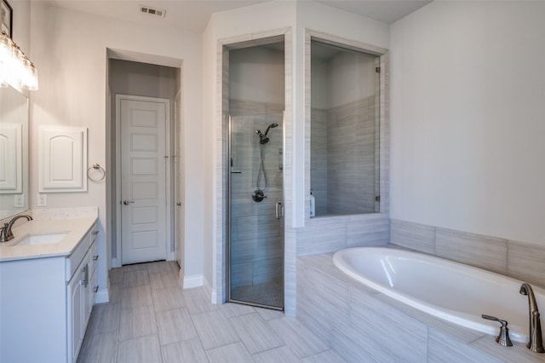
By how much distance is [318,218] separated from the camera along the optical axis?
2664 mm

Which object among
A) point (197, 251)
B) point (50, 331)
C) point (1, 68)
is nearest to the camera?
point (50, 331)

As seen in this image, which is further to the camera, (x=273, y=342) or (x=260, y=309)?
(x=260, y=309)

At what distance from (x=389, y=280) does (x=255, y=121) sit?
6.39 feet

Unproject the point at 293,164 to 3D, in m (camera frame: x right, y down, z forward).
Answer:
(0.18, -0.15, 2.55)

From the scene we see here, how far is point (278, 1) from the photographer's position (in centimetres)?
256

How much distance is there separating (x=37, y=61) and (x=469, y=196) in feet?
12.7

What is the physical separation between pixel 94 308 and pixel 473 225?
11.1 ft

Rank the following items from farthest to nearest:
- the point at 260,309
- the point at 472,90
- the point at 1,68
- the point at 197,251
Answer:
1. the point at 197,251
2. the point at 260,309
3. the point at 472,90
4. the point at 1,68

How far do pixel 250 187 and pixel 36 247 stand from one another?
5.93ft

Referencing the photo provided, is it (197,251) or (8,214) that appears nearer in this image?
(8,214)

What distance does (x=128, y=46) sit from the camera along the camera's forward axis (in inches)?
115

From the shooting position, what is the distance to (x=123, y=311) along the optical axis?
2.67m

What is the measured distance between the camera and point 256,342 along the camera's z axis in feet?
7.18

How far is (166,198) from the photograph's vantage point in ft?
13.4

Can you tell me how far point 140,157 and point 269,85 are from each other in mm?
2063

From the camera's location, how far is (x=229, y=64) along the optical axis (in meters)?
2.98

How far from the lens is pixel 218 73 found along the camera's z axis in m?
2.79

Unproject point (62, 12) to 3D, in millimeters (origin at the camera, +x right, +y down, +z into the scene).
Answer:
(-1947, -1568, 2682)

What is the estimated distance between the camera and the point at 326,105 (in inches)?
120

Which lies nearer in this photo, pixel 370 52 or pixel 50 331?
pixel 50 331

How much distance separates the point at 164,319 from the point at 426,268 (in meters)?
2.26

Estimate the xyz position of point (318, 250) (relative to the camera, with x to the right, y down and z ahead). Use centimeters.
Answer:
(42, 62, 263)
